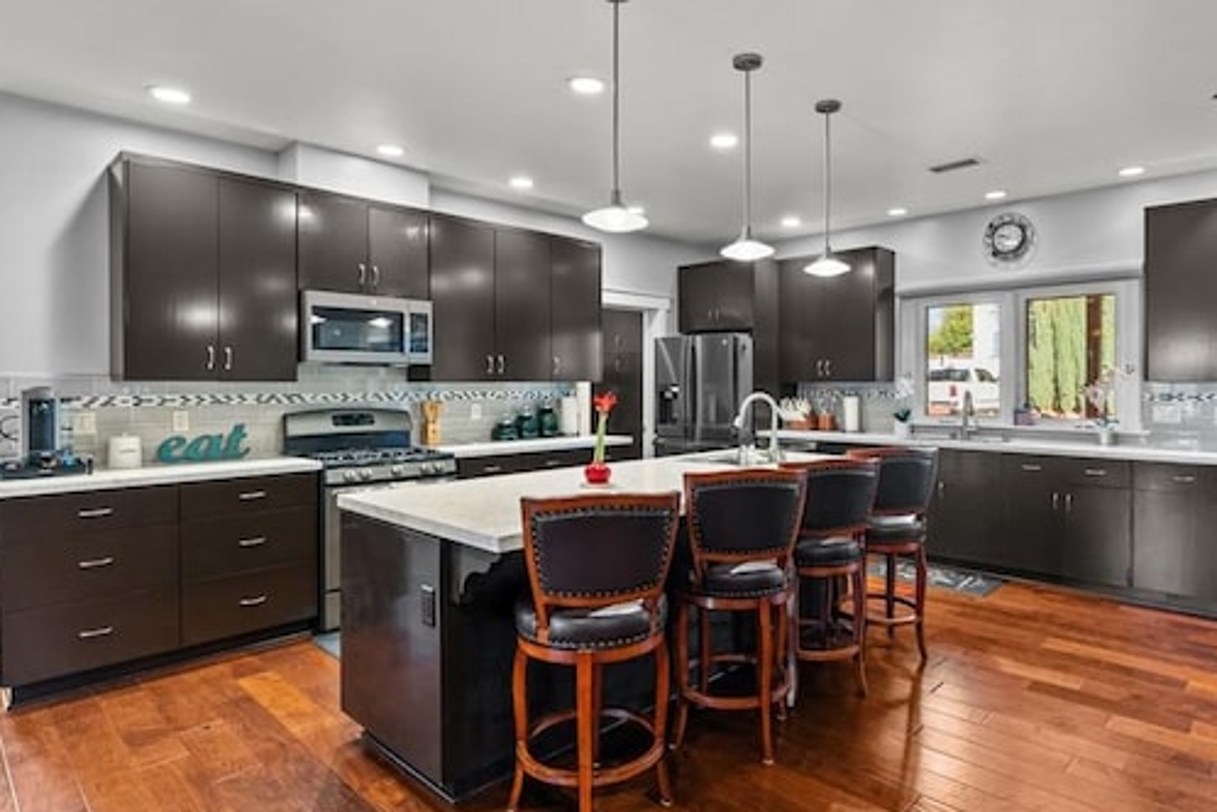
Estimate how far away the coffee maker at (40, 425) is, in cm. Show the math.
Edge pixels: (39, 386), (42, 462)
True size ≈ 34.6 cm
Size in the image = √((42 − 39)² + (462 − 386)²) = 76 px
Focal length ≈ 750 px
Distance = focal length × true size / size in the image = 750 × 34.6 / 76 = 341.4 cm
